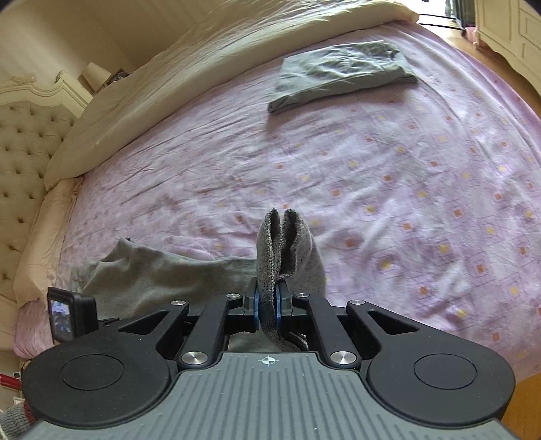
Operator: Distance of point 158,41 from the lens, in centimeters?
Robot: approximately 184.4 cm
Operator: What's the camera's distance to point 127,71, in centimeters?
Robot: approximately 189.7 cm
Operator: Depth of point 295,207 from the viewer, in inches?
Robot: approximately 15.1 in
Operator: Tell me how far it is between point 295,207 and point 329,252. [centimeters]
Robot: approximately 9.4 cm
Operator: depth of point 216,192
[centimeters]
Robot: approximately 48.2 cm
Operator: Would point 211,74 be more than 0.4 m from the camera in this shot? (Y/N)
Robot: Y
